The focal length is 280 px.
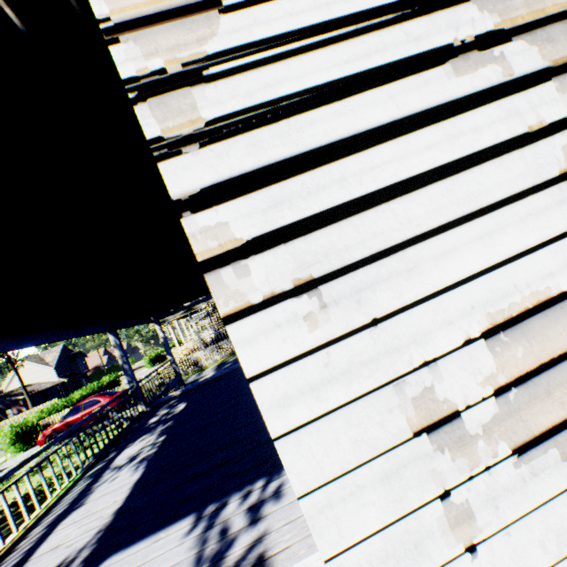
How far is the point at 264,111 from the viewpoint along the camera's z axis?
112 centimetres

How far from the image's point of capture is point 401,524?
1.06 meters

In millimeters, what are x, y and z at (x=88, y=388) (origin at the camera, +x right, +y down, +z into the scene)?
(-18336, 9854, 26609)

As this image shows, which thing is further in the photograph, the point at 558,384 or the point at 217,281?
the point at 558,384

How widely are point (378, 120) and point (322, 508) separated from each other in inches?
59.8

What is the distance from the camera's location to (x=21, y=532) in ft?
15.6

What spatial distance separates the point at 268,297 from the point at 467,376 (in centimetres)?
86

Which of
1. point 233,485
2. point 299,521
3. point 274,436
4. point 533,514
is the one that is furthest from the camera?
point 233,485

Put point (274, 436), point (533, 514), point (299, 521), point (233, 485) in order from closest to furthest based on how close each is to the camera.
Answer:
point (274, 436) < point (533, 514) < point (299, 521) < point (233, 485)

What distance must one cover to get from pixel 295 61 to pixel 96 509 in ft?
21.6

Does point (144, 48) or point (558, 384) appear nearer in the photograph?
point (144, 48)

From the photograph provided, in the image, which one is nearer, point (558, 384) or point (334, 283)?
point (334, 283)

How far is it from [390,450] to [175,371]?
625 inches

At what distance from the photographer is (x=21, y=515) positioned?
27.6 feet

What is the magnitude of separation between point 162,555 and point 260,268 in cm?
378

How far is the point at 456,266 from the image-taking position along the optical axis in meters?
1.16

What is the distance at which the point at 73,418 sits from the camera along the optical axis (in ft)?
54.3

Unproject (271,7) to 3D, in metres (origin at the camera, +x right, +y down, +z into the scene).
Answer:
(-0.05, -1.12, 1.15)

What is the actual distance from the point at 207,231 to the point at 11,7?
3.67ft

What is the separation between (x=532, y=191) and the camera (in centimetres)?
123

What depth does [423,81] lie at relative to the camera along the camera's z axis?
121 cm

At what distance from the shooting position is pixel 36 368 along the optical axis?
59.8 metres

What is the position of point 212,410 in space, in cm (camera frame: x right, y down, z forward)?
(-181, 323, 720)
